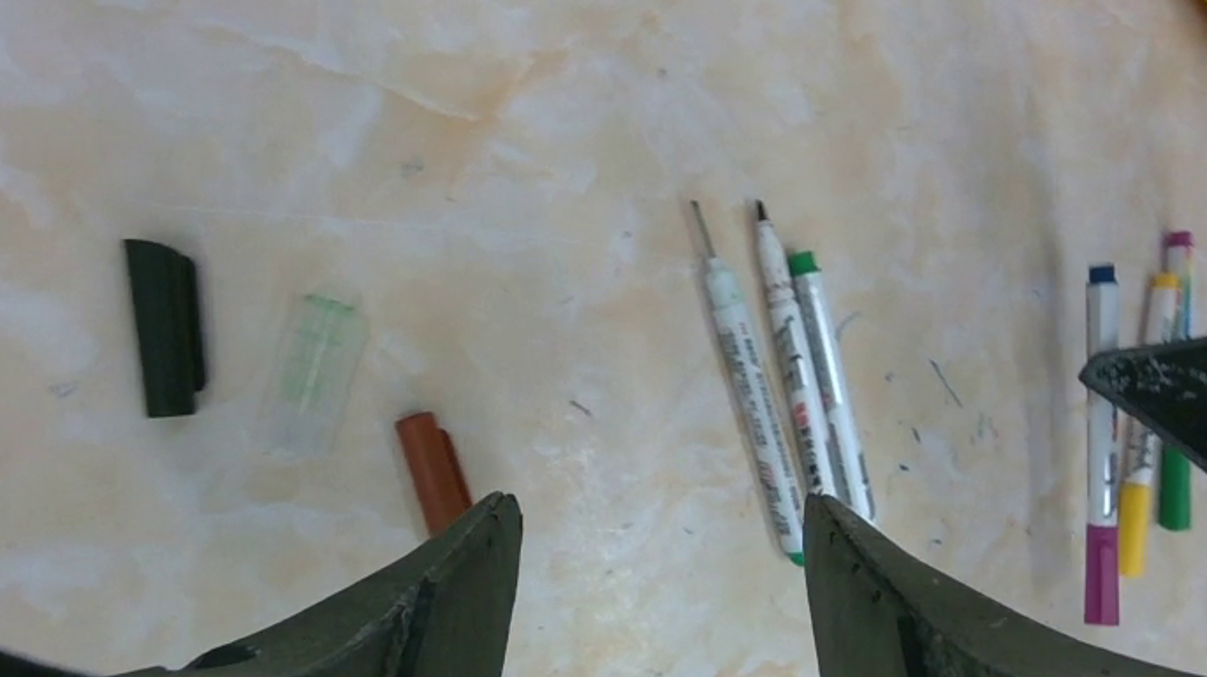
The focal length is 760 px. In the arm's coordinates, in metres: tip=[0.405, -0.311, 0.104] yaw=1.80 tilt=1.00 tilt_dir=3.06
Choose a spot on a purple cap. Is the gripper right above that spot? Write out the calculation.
Purple cap: pixel (1100, 570)
Where the gripper would land: (538, 497)
Offset right in the image ~ 0.244 m
Offset up in the image ~ -0.036 m
Image right, in the arm's axes = (cos(yaw), sin(yaw)) = (cos(1.80), sin(1.80)) = (-0.227, 0.974)
Image up, in the arm's axes = (-sin(yaw), cos(yaw)) = (-0.974, -0.227)
Move = offset right * image right + offset up * image up = 0.244 * (-0.227, 0.974) + (-0.036) * (-0.974, -0.227) = (-0.020, 0.246) m
New position = tip + move = (0.405, -0.311) + (-0.020, 0.246) = (0.385, -0.065) m
Distance to move = sqrt((-0.020)**2 + 0.246**2) = 0.247 m
Lined up (within 0.02 m)? 0.247 >= 0.02, so no
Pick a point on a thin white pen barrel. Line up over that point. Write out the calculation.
Thin white pen barrel: pixel (1100, 292)
Where the gripper would land: (538, 497)
Offset right in the image ~ 0.217 m
Offset up in the image ~ 0.077 m
Image right, in the arm's axes = (cos(yaw), sin(yaw)) = (cos(1.80), sin(1.80)) = (-0.227, 0.974)
Image up, in the arm's axes = (-sin(yaw), cos(yaw)) = (-0.974, -0.227)
Move = offset right * image right + offset up * image up = 0.217 * (-0.227, 0.974) + 0.077 * (-0.974, -0.227) = (-0.124, 0.194) m
New position = tip + move = (0.405, -0.311) + (-0.124, 0.194) = (0.281, -0.117) m
Distance to move = sqrt((-0.124)**2 + 0.194**2) = 0.230 m
Lined up to begin with (within 0.02 m)? 0.230 >= 0.02, so no
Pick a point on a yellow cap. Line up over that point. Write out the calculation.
Yellow cap: pixel (1137, 491)
Where the gripper would land: (538, 497)
Offset right in the image ~ 0.278 m
Offset up in the image ~ -0.003 m
Image right, in the arm's axes = (cos(yaw), sin(yaw)) = (cos(1.80), sin(1.80)) = (-0.227, 0.974)
Image up, in the arm's axes = (-sin(yaw), cos(yaw)) = (-0.974, -0.227)
Move = offset right * image right + offset up * image up = 0.278 * (-0.227, 0.974) + (-0.003) * (-0.974, -0.227) = (-0.060, 0.271) m
New position = tip + move = (0.405, -0.311) + (-0.060, 0.271) = (0.345, -0.040) m
Distance to move = sqrt((-0.060)**2 + 0.271**2) = 0.278 m
Lined up to begin with (within 0.02 m)? 0.278 >= 0.02, so no
